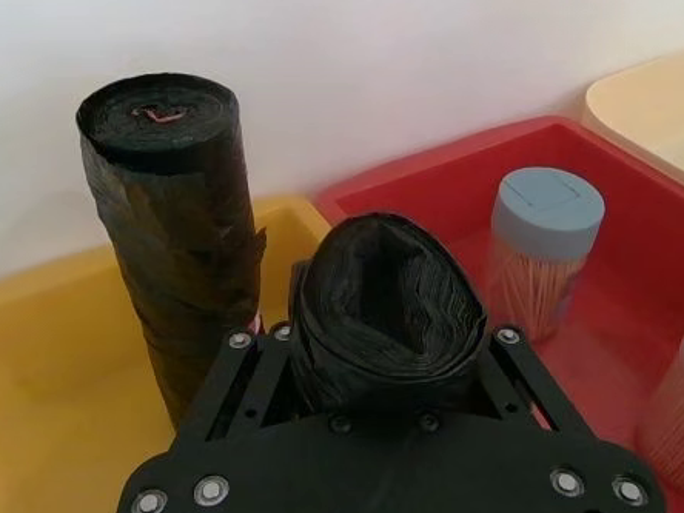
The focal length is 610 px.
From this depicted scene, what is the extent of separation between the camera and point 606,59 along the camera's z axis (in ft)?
1.346

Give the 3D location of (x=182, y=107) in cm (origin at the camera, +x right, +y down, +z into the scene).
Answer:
(-4.9, -4.6, 18.6)

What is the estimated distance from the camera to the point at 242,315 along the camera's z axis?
21.6 centimetres

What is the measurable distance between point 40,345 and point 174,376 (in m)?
0.087

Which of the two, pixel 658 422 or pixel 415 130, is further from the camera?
pixel 415 130

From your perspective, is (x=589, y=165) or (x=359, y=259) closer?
(x=359, y=259)

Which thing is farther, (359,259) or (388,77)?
(388,77)

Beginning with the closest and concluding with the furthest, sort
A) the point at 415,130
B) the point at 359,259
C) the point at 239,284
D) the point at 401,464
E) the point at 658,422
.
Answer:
the point at 401,464
the point at 359,259
the point at 239,284
the point at 658,422
the point at 415,130

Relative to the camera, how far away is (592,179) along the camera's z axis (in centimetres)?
37.4

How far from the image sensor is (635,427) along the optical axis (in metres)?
0.296

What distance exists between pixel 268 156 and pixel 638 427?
222 millimetres

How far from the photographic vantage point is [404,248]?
15.1 centimetres

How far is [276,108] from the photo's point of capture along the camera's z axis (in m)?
0.286

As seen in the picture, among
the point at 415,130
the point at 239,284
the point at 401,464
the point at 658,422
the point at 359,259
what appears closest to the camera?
the point at 401,464

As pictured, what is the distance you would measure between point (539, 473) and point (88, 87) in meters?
0.210

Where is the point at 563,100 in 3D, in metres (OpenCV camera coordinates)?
(0.152, -0.107, 0.408)

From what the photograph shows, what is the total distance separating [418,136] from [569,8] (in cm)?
12.4

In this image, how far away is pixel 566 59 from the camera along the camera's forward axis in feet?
1.255

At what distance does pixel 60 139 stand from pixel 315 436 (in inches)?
6.96

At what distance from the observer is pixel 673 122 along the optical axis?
494 millimetres

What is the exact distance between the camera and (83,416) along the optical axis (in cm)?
28.9

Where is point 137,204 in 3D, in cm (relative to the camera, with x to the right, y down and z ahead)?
(-5.8, -1.5, 17.4)

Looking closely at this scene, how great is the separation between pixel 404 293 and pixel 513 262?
176 millimetres
